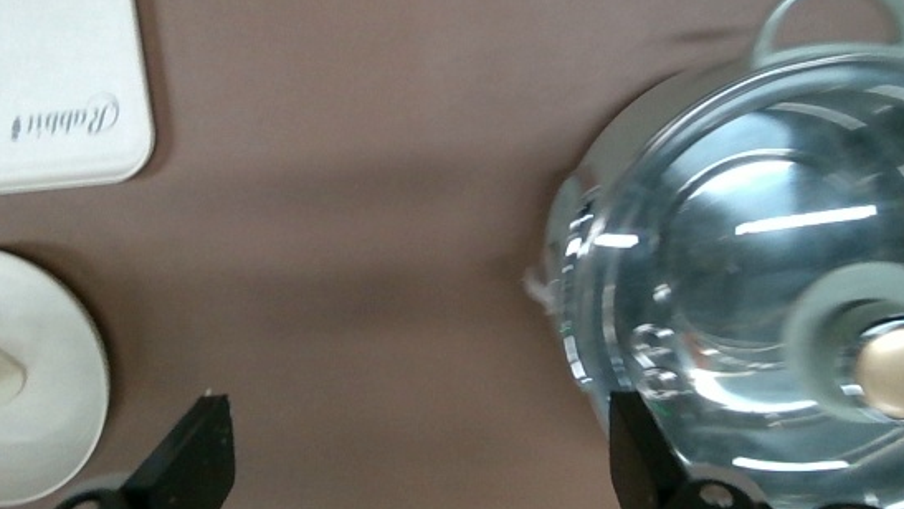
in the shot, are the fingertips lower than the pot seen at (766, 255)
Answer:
Yes
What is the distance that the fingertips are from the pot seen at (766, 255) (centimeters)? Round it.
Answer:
About 29 centimetres
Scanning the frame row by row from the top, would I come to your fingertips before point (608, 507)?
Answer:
Yes
